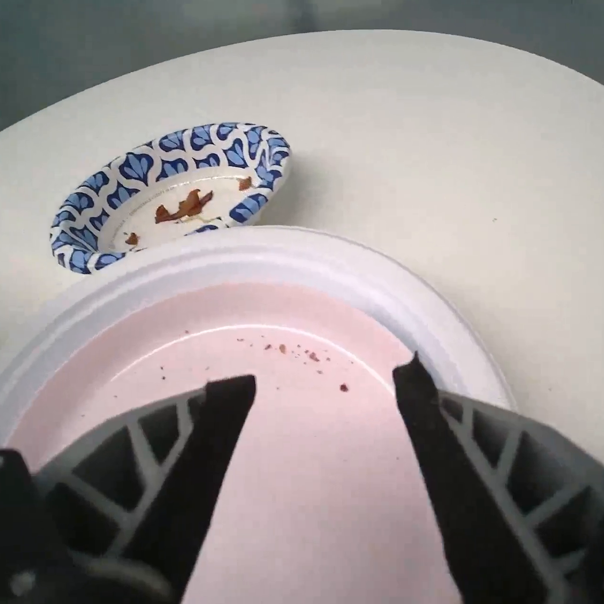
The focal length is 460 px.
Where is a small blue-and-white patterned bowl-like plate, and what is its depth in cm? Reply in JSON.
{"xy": [224, 166], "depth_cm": 38.7}
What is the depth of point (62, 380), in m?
0.23
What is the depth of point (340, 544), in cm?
16.6
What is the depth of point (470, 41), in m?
0.54
